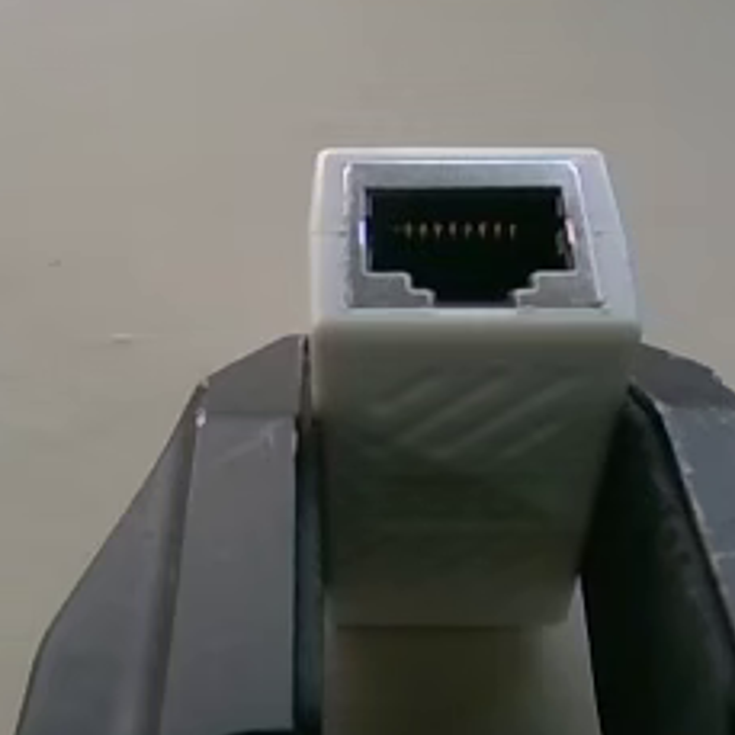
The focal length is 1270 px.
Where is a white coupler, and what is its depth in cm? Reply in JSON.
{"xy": [466, 380], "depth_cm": 8.1}
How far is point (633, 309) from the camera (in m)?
0.078
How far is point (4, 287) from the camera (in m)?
0.120
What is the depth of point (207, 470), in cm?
7.5
